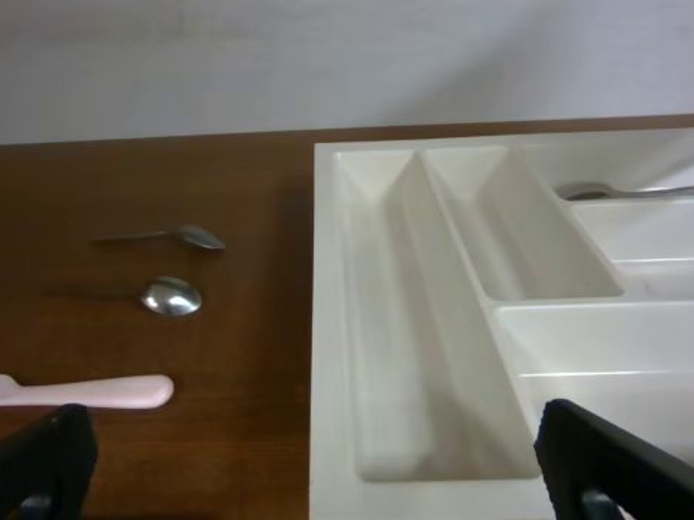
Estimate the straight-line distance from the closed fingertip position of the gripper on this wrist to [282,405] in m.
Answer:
0.18

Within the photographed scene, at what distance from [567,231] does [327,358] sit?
195 mm

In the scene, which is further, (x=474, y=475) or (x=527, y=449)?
(x=474, y=475)

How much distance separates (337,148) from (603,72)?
0.35 meters

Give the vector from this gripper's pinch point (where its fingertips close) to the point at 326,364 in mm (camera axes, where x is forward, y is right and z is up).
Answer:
(124, -3, -15)

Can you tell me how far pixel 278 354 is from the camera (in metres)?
0.29

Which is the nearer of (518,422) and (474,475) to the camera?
(518,422)

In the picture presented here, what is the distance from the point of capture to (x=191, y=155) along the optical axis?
0.53 meters

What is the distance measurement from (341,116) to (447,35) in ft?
0.48

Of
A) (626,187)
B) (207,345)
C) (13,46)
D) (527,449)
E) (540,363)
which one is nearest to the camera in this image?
(527,449)

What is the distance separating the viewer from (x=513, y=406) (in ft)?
0.68

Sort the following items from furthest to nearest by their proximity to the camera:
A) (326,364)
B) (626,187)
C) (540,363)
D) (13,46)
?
1. (13,46)
2. (626,187)
3. (540,363)
4. (326,364)

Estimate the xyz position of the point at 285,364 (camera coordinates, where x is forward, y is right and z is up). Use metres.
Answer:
(0.288, -0.038, -0.065)

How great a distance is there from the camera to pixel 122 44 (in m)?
0.51

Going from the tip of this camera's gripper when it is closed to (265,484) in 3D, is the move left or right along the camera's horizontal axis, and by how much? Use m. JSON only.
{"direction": "left", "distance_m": 0.034}

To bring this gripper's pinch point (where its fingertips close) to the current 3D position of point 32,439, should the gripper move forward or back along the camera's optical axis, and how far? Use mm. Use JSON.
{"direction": "back", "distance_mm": 22}

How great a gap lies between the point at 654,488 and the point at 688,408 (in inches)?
9.71

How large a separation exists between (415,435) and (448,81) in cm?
43.3

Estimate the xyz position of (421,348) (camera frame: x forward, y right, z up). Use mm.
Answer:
(297, 46, -56)

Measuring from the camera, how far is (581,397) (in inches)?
10.52

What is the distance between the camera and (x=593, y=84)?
0.56m

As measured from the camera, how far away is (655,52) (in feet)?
1.79

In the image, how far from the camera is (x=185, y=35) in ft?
1.66

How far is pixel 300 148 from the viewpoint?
0.54m

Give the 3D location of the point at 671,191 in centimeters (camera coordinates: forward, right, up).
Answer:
(43.5, 29.0, 6.2)

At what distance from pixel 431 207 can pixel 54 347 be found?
0.921 ft

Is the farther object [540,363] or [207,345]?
[207,345]
